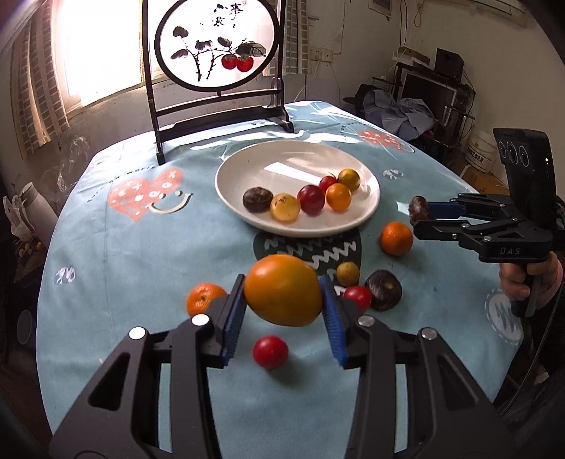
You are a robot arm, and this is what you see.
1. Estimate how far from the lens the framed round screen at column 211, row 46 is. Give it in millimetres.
roughly 365 millimetres
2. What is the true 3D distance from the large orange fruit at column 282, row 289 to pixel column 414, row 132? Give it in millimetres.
roughly 1185 millimetres
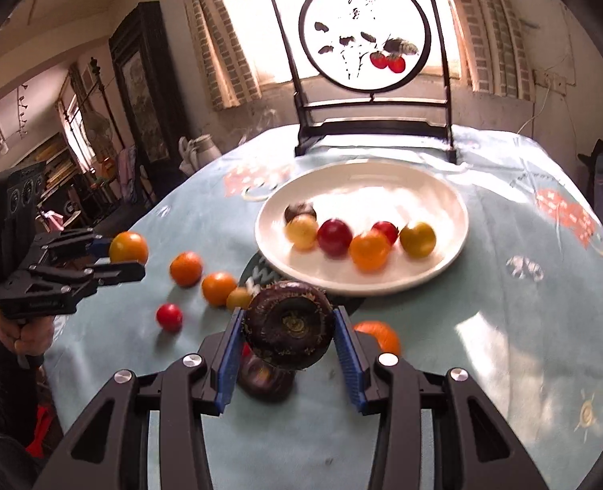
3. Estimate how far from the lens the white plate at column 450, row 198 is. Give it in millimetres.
roughly 268 millimetres
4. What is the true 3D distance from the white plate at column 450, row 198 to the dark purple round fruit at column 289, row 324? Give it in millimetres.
roughly 270 millimetres
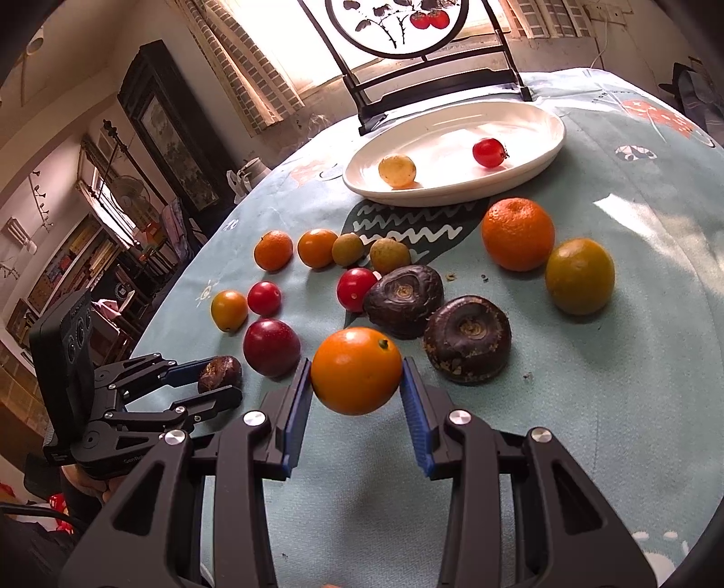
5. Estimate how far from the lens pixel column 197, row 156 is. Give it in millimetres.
roughly 1293 millimetres
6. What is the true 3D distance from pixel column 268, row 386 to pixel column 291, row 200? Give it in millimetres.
roughly 311 millimetres
